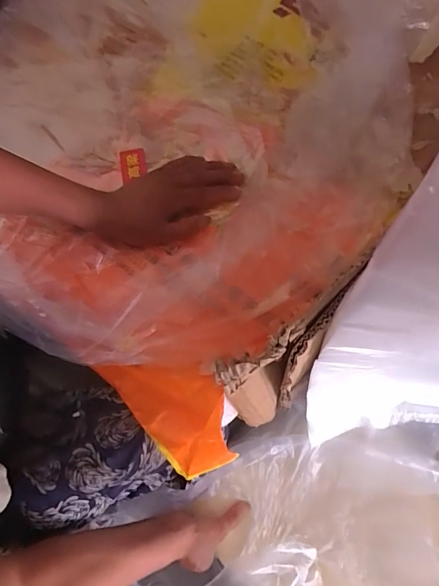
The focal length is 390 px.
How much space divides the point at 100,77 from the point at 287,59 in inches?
9.26

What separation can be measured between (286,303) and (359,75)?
0.29 m

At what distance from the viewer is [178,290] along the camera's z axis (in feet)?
1.34

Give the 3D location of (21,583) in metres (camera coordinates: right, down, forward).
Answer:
(-0.168, 0.246, 0.332)

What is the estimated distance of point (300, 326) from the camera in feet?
0.97

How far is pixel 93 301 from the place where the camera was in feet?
1.39

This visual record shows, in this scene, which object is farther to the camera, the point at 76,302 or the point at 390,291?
the point at 76,302

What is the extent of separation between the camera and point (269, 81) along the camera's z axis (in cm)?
48.3

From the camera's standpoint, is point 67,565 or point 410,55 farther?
point 410,55

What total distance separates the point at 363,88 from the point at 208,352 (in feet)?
1.13

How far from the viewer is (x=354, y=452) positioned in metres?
0.57

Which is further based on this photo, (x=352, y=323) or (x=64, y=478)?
(x=64, y=478)

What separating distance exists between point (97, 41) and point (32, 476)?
1.717 ft

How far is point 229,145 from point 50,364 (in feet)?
1.20

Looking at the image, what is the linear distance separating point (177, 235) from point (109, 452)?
23.5cm

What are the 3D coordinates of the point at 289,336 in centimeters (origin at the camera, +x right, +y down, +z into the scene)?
(5.3, 3.3, 29.7)

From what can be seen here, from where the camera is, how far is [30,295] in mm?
432

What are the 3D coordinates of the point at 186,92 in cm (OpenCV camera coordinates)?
(-4.1, -24.7, 48.4)

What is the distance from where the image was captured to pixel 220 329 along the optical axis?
0.39 metres

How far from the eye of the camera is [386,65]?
0.45 meters

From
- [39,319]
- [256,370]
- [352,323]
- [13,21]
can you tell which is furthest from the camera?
[13,21]

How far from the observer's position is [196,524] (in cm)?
50.0

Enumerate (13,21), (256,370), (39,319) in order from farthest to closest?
(13,21) → (39,319) → (256,370)
